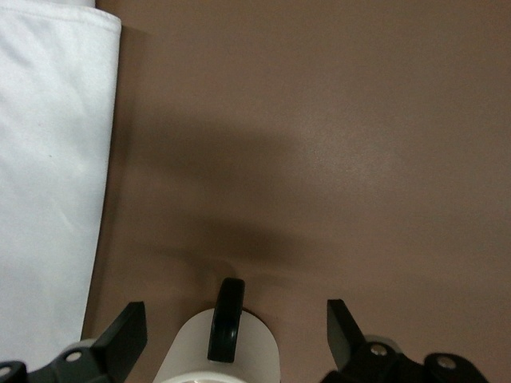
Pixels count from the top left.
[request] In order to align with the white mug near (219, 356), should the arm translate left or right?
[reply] left
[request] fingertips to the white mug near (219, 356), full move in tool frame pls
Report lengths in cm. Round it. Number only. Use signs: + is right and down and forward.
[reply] -1, 4, 1
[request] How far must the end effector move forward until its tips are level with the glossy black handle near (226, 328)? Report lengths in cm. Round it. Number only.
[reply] 2
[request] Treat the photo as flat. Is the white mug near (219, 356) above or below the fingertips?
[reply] Below
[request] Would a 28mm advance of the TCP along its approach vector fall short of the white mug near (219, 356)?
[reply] No
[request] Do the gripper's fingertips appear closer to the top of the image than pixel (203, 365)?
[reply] Yes
